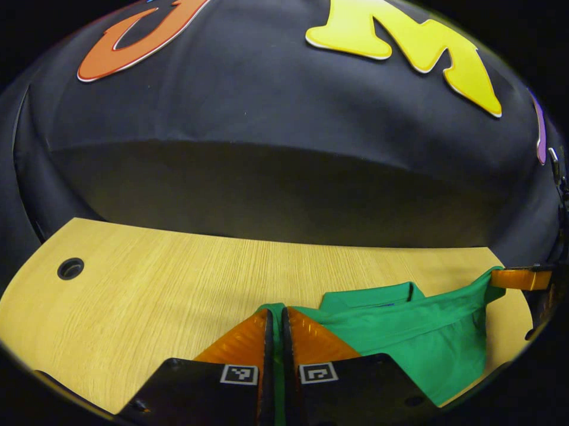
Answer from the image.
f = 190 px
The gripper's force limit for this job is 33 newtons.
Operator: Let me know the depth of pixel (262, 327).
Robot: 10 centimeters
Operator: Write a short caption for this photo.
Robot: A gripper handles a green garment on a wooden table.
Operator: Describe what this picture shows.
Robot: A gripper with orange fingers holds part of a green cloth garment over a light wooden table, with another orange fingertip at its right end and a dark backdrop bearing colourful letters behind.
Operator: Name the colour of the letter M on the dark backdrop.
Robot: The letter M is yellow.
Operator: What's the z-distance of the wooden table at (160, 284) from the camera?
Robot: 19 centimeters
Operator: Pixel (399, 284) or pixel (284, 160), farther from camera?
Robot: pixel (399, 284)
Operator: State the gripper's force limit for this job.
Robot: The gripper's force limit is 33 newtons.
